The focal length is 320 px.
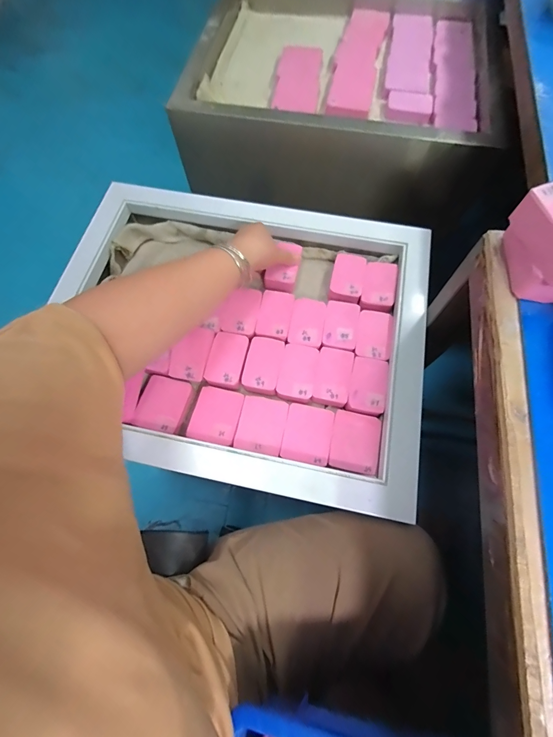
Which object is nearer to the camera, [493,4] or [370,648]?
[370,648]

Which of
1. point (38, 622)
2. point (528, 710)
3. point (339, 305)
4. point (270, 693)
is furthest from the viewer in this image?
point (339, 305)

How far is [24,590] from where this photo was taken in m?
0.138

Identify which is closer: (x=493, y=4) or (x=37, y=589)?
(x=37, y=589)

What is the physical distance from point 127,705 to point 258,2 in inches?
39.74

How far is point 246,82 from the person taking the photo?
57.6 centimetres

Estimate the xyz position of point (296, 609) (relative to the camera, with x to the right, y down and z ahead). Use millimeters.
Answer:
(21, 260, 349)

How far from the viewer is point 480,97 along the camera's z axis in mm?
521

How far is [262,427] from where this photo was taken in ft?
1.324

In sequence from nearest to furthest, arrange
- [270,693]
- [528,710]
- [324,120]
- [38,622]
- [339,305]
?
[38,622]
[528,710]
[270,693]
[339,305]
[324,120]

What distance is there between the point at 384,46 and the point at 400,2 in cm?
12.7

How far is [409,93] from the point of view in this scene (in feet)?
1.754

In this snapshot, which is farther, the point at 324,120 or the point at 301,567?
the point at 324,120

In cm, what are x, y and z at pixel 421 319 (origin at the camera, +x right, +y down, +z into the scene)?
(19.0, -6.5, 42.5)

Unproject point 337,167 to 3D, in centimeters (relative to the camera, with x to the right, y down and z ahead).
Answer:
(10.5, -34.8, 55.9)

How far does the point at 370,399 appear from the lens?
40.5 cm

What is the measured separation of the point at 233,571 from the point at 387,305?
0.387 m

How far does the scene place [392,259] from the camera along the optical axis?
483 mm

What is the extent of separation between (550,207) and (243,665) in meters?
0.464

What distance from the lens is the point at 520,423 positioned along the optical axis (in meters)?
0.224

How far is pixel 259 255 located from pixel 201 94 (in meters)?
0.339

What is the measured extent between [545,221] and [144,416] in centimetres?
42.7

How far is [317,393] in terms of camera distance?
0.410 m
